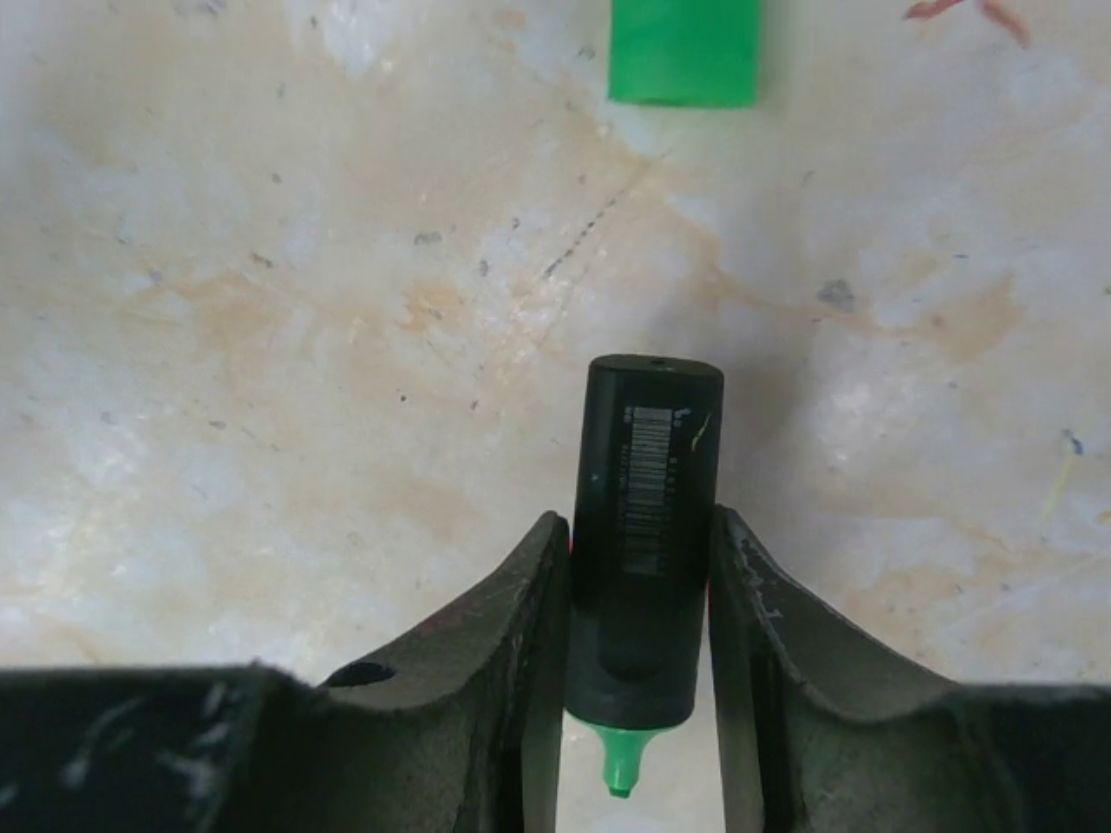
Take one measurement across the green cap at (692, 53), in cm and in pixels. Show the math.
True size ~ 2.6 cm
Edges: (611, 53), (757, 53)
Apparent size = 757 - 611 = 146 px
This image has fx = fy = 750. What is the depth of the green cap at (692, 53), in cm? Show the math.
Depth = focal length * true size / apparent size = 750 * 2.6 / 146 = 13.4 cm
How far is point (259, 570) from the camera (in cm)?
18.9
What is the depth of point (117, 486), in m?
0.186
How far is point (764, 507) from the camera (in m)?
0.168
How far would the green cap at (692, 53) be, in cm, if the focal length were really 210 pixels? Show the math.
Depth = focal length * true size / apparent size = 210 * 2.6 / 146 = 3.7 cm
